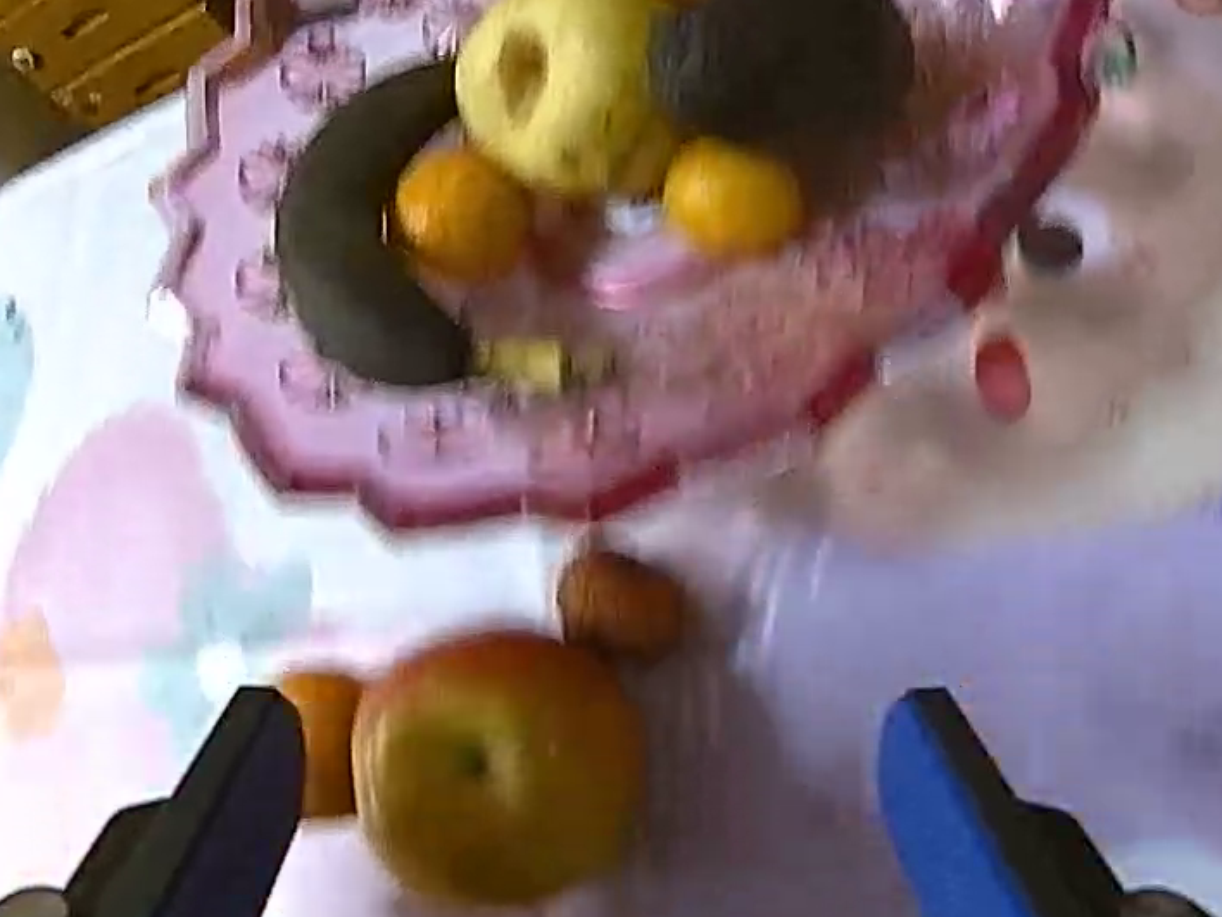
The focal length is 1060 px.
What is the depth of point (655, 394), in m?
0.248
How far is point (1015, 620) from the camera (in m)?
0.227
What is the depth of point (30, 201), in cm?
47.7
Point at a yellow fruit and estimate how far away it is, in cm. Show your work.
Pixel: (725, 199)
Opposite edges: (664, 182), (801, 224)
Size in the image = sqrt((801 - 664)^2 + (224 - 182)^2) = 143 px
Actual size ≈ 3.8 cm
Distance from the camera = focal length * actual size / size in the image = 1060 * 3.8 / 143 = 28.2 cm
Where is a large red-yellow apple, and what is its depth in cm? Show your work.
Pixel: (496, 745)
Opposite edges: (354, 767), (642, 767)
Size in the image = 642 - 354 = 288 px
Actual size ≈ 6.3 cm
Distance from the camera = focal length * actual size / size in the image = 1060 * 6.3 / 288 = 23.2 cm
